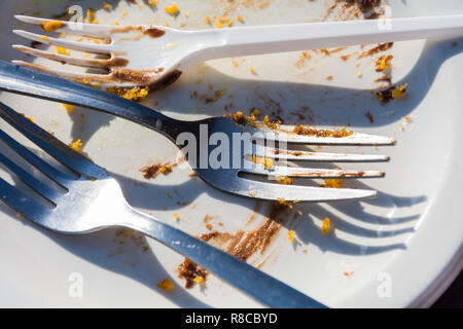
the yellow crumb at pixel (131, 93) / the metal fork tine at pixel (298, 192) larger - the metal fork tine
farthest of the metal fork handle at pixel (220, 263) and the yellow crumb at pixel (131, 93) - the yellow crumb
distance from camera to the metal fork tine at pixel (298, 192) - 0.251 metres
